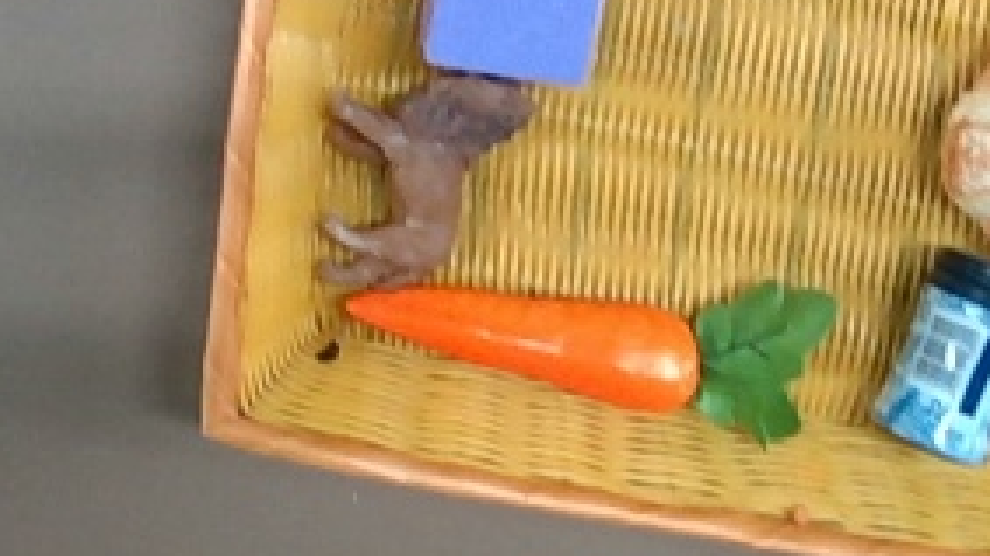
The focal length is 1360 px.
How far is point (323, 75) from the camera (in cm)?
53.7
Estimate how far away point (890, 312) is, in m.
0.567
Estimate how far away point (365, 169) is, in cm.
55.7
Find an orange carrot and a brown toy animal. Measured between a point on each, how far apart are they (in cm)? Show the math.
Orange carrot: pixel (603, 347), depth ≈ 54.2 cm
Brown toy animal: pixel (456, 117), depth ≈ 52.6 cm
Difference across the image ≈ 10.9 cm
Depth difference = 54.2 - 52.6 = 1.6 cm
Total distance = √(difference across the image² + depth difference²) = √(10.9² + 1.6²) = 11.0 cm
